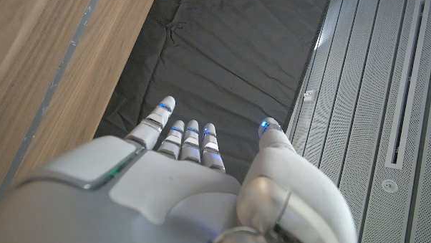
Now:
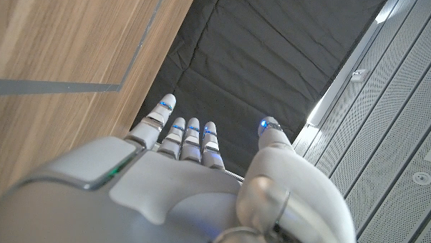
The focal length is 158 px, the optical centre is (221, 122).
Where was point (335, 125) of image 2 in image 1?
[301, 146]
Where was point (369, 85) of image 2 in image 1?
[319, 106]
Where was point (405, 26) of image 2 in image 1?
[332, 52]
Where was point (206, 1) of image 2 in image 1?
[148, 52]
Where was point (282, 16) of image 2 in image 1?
[233, 58]
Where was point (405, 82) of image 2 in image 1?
[347, 97]
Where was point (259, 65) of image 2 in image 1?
[220, 109]
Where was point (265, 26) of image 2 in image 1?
[219, 69]
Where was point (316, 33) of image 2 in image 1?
[268, 69]
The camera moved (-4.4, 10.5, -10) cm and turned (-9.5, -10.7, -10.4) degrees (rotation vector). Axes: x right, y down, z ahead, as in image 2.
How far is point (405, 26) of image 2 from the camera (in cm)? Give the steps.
In image 1: (332, 52)
Lens distortion: small, but non-square pixels can throw off triangulation
Depth ~ 147.6 cm
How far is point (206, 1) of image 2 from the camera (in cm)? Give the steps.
In image 1: (148, 52)
Lens distortion: small, but non-square pixels can throw off triangulation
Depth ~ 70.3 cm
